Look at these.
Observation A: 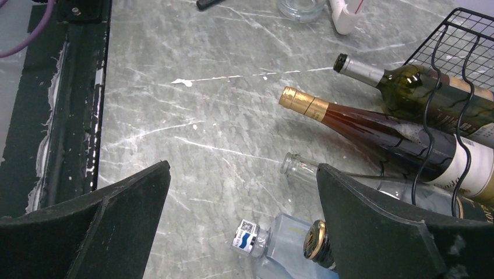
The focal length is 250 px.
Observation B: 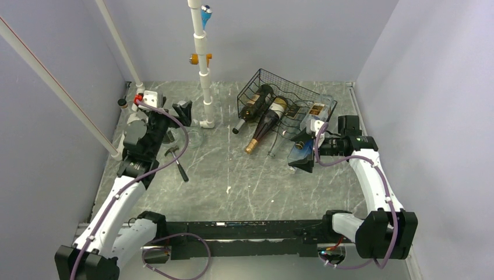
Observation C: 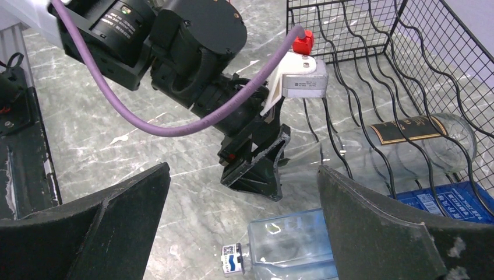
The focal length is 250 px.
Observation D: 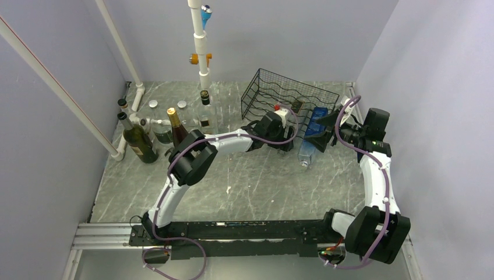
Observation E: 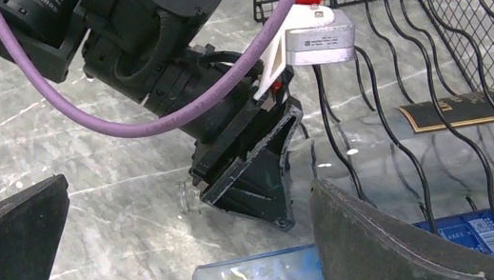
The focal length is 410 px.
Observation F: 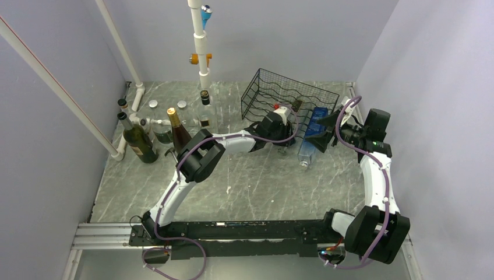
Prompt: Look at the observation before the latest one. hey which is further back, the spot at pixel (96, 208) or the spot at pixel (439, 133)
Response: The spot at pixel (96, 208)

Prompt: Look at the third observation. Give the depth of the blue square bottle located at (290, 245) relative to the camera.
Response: 269 millimeters

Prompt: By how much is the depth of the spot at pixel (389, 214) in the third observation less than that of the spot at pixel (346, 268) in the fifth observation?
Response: 37 millimeters

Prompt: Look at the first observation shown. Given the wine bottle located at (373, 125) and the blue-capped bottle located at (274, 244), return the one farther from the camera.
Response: The wine bottle

